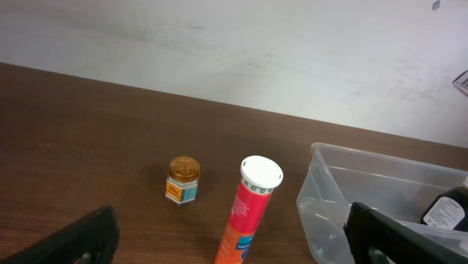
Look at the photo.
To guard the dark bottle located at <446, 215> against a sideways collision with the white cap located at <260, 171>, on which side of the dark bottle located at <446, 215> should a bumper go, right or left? left
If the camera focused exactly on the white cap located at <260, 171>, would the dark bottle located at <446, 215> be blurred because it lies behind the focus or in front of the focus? behind the focus
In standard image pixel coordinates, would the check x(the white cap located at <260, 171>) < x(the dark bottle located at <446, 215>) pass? yes
